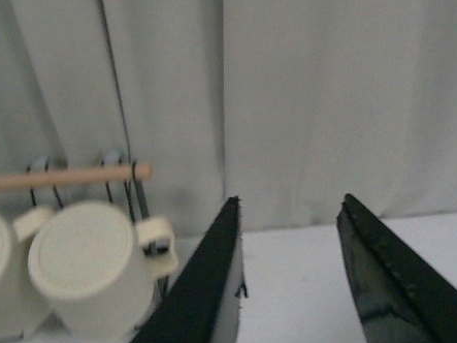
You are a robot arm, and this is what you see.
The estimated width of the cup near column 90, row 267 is 97 millimetres.
